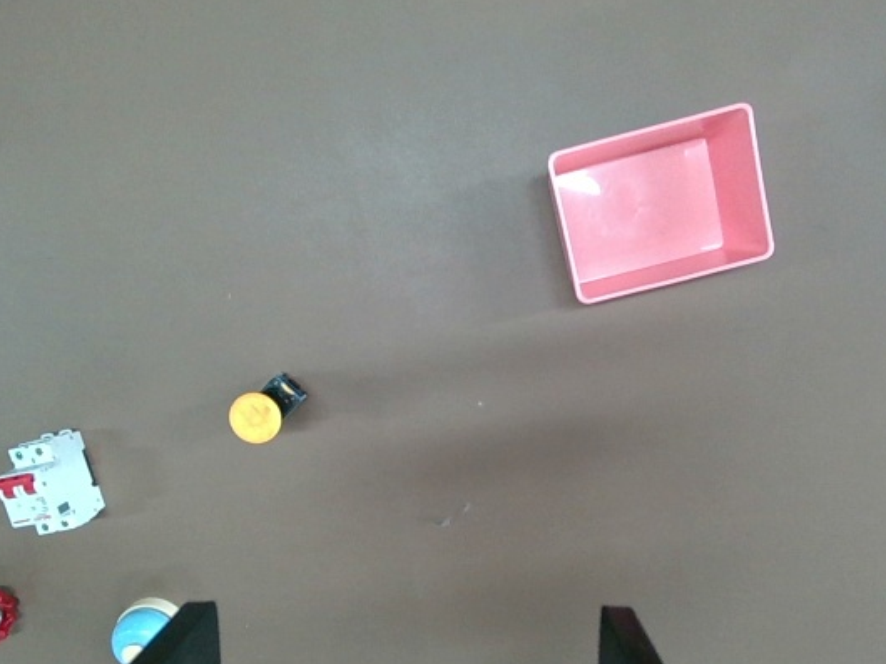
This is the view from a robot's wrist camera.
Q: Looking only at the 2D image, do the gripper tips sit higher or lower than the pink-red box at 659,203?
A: lower
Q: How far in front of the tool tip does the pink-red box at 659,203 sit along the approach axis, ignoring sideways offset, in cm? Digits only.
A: 37.6
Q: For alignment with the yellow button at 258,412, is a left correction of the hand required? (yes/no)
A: yes
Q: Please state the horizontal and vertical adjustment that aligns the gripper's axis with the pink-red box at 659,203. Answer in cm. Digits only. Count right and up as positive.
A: 17.6, 16.6
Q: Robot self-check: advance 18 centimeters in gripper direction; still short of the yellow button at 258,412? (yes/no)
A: yes
